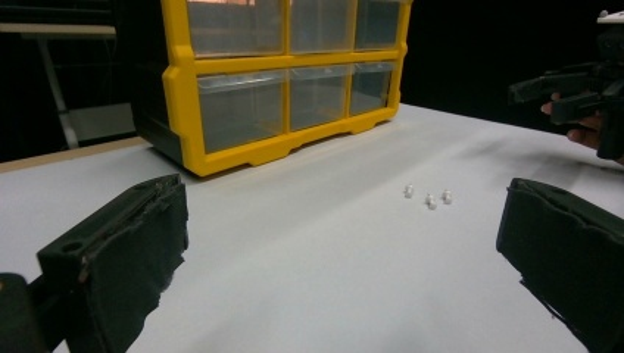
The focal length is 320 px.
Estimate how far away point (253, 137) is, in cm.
37.8
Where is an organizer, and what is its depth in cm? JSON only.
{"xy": [262, 75], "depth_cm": 34.7}
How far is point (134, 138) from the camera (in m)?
0.467
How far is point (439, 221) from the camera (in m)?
0.290
